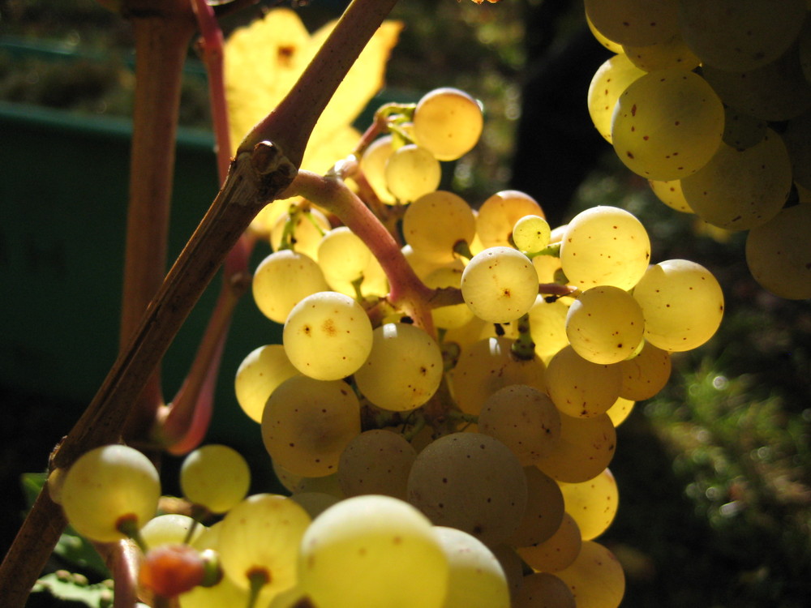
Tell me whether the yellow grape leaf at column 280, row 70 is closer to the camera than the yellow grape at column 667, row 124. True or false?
False
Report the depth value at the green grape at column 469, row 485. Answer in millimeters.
Depth: 132 millimeters.
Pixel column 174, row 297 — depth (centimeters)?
It's 13.6 centimeters away.
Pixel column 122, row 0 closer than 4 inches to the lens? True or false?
False
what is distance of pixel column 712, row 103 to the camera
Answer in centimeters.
14.6 centimeters from the camera.
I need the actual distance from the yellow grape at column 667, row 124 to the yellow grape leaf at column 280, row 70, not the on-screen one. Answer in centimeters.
Approximately 10.0 centimeters.
